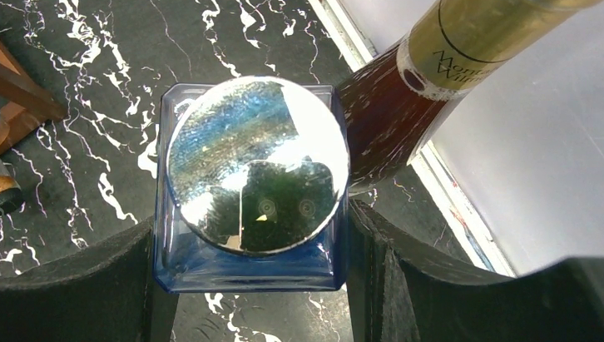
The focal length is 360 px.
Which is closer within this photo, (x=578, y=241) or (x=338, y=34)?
(x=578, y=241)

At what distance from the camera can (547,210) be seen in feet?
1.059

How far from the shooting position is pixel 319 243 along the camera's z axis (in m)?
0.104

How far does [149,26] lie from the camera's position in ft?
1.269

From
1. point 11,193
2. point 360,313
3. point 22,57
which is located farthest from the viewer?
point 22,57

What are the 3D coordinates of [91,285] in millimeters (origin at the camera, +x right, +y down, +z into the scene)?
(-41, 22, 68)

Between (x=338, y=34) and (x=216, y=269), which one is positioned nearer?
(x=216, y=269)

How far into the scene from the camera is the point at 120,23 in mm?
384

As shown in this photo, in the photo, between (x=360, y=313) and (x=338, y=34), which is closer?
(x=360, y=313)

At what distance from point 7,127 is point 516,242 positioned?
0.513 metres

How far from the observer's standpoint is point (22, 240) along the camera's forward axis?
0.345 metres

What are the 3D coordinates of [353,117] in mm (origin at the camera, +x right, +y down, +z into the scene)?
(26, -26, 180)

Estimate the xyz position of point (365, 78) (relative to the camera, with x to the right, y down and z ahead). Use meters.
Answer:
(0.029, -0.042, 0.163)

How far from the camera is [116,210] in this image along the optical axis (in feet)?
1.172

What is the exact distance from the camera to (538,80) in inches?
10.24

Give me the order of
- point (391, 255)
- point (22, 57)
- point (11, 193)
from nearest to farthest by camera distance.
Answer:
point (391, 255) < point (11, 193) < point (22, 57)

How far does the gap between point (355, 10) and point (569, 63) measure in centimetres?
23.9

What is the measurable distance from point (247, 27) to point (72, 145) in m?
0.225

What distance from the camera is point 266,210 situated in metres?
0.091

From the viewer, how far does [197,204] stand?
0.089 metres

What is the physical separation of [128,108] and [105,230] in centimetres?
12.8

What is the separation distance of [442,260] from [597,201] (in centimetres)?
26.3

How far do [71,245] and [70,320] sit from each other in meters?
0.348
